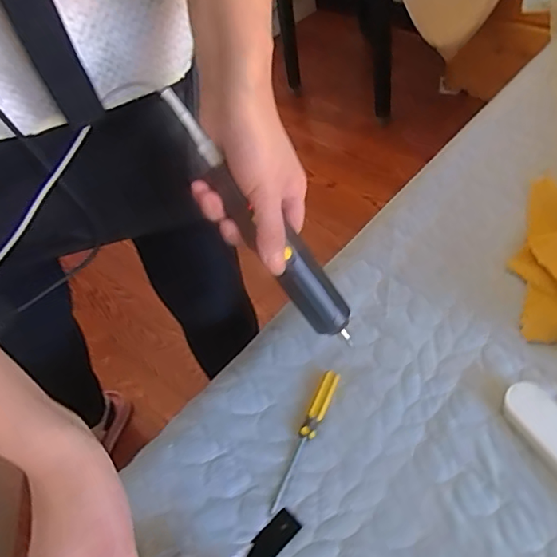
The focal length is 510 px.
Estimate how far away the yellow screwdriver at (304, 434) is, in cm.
47.3
